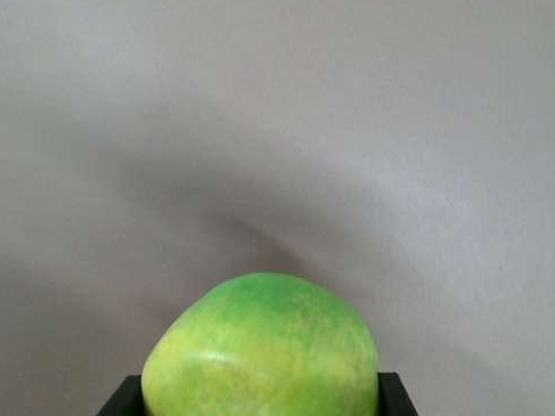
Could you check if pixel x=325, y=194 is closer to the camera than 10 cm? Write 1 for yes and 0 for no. 0
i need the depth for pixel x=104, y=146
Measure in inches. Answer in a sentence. Looking through the camera, pixel x=104, y=146 is about 11.3 in away.
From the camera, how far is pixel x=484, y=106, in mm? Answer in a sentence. The distance from the camera to pixel x=484, y=106 is 248 mm.
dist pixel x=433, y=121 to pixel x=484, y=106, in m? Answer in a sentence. In the real scene, pixel x=433, y=121 and pixel x=484, y=106 are separated by 0.029 m, point to point.
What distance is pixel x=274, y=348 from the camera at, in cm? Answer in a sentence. The distance from the camera to pixel x=274, y=348 is 12.4 cm.
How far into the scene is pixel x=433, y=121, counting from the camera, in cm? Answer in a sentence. The estimated depth of pixel x=433, y=121 from the camera is 25.3 cm.
